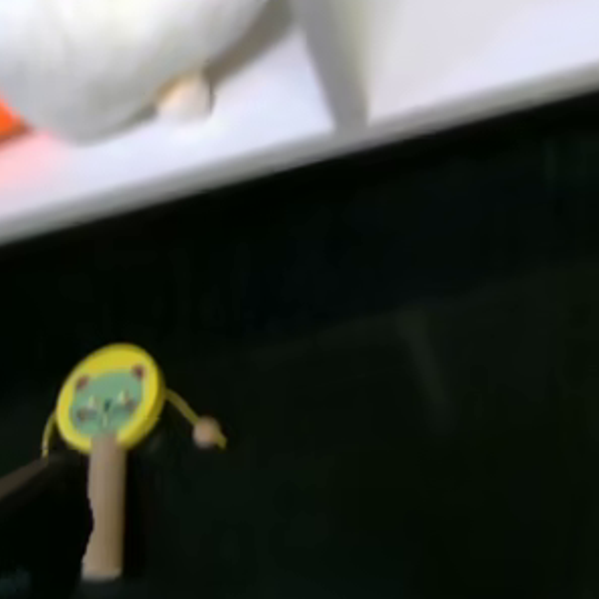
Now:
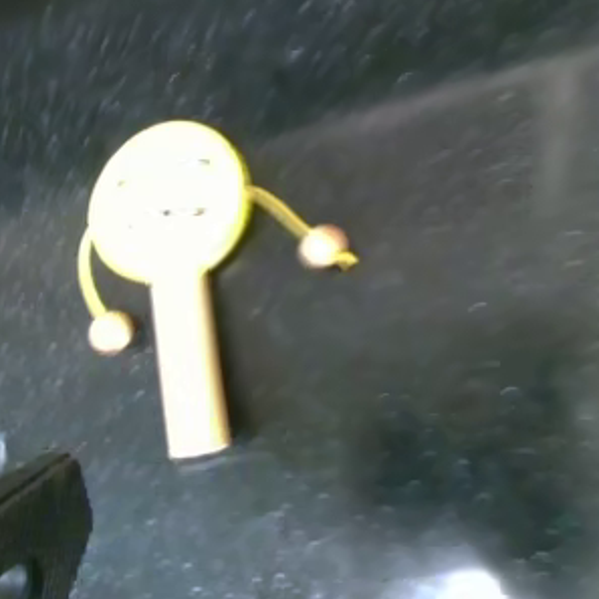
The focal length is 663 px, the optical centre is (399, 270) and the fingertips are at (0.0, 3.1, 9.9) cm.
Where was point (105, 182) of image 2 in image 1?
[70, 382]
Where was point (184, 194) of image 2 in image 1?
[121, 393]
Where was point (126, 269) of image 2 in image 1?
[74, 442]
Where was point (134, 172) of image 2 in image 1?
[90, 376]
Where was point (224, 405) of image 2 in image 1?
[122, 543]
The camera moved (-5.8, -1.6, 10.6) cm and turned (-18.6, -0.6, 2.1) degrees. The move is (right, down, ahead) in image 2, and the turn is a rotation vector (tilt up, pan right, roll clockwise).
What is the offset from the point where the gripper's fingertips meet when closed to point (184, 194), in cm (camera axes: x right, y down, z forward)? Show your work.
Same point in image 1: (121, 393)
Lens distortion: small
With the camera's turn undone = (121, 393) rotated by (18.6, 0.6, -2.1) degrees = (132, 186)
Shift in x = 132 - 184 = -52 px
Pixels from centre = 132 - 399 = -267 px
Depth = (focal length * move right - pixels from centre * move ahead) / shift = (663 * (-5.8) - (-267) * 10.6) / (-52) = (-3845.4 - (-2830.2)) / (-52) = -1015.2 / (-52) = 19.5 cm
Right of the camera = (x - centre x) * depth / focal length = (184 - 399) * 19.5 / 663 = -6.3 cm
Down from the camera = (y - centre y) * depth / focal length = (194 - 270) * 19.5 / 663 = -2.2 cm
From the fingertips = (right, down, depth) - fingertips = (-6.3, -2.2, 19.5) - (0.0, 3.1, 9.9) = (-6.3, -5.3, 9.6) cm
Between the fingers? no
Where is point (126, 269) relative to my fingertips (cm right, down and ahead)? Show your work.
Same point in image 1: (74, 442)
Lens distortion: small
With the camera's turn undone = (74, 442) rotated by (18.6, 0.6, -2.1) degrees = (95, 234)
Shift in y = 234 - 269 = -35 px
Pixels from centre = 234 - 270 = -36 px
Depth = (focal length * move down - pixels from centre * move ahead) / shift = (663 * (-1.6) - (-36) * 10.6) / (-35) = (-1060.8 - (-381.6)) / (-35) = -679.2 / (-35) = 19.4 cm
Right of the camera = (x - centre x) * depth / focal length = (126 - 399) * 19.4 / 663 = -8.0 cm
Down from the camera = (y - centre y) * depth / focal length = (269 - 270) * 19.4 / 663 = 0.0 cm
From the fingertips = (right, down, depth) - fingertips = (-8.0, 0.0, 19.4) - (0.0, 3.1, 9.9) = (-8.0, -3.1, 9.5) cm
Between the fingers? no
